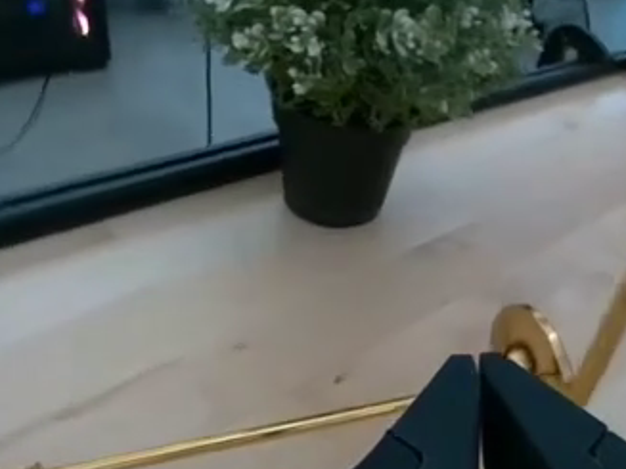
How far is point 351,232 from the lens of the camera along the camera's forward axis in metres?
0.40

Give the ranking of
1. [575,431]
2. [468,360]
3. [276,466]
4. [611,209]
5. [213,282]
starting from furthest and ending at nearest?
[611,209], [213,282], [276,466], [468,360], [575,431]

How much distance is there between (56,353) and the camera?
30.5cm

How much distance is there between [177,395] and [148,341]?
0.122 ft

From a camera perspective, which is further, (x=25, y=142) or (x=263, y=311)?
(x=25, y=142)

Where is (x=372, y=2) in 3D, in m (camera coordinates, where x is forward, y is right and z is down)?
(0.266, 0.026, -0.098)

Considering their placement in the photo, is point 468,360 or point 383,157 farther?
point 383,157

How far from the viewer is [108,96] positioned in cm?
229.6

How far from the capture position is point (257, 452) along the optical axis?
0.878 feet

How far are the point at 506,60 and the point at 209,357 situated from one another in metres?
0.21

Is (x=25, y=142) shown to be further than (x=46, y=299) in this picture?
Yes

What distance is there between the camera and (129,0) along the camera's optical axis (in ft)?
9.66

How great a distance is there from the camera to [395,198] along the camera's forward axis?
1.410 ft

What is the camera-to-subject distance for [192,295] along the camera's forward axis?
340 millimetres

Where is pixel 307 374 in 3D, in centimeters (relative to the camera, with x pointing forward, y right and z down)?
(30.3, -0.2, 6.8)

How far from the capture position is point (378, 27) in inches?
10.45

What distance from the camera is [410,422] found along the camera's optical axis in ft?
0.25

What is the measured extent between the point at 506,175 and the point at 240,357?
0.27 metres

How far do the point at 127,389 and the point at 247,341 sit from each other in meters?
0.06

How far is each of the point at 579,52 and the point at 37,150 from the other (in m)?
1.72

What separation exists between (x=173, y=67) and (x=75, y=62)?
1.098 feet

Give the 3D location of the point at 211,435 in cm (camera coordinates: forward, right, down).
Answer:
(27.3, -4.3, 8.7)

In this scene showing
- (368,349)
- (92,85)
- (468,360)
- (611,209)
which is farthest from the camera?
(92,85)
